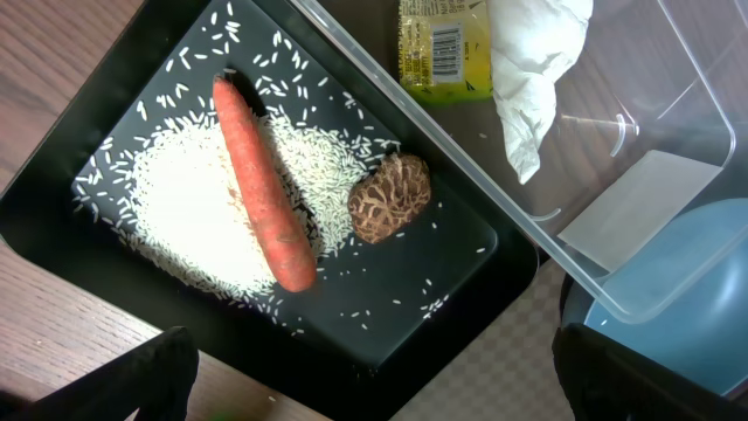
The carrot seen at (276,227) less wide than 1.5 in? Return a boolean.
True
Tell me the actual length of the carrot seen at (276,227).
5.2 in.
